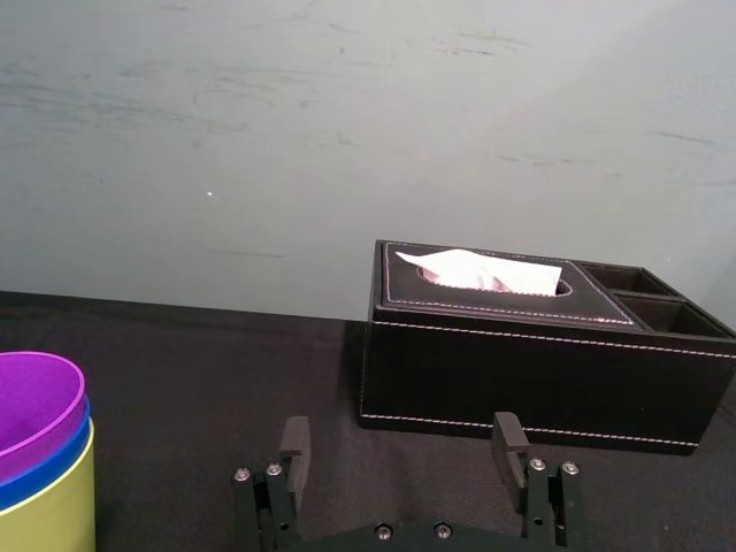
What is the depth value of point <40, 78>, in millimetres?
Approximately 595 mm
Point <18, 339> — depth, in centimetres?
Approximately 36.2 cm
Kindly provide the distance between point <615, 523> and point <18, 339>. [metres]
Approximately 0.450 m
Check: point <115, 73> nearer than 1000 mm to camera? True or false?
True
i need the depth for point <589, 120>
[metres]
Approximately 0.602 m
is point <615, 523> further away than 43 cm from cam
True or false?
False
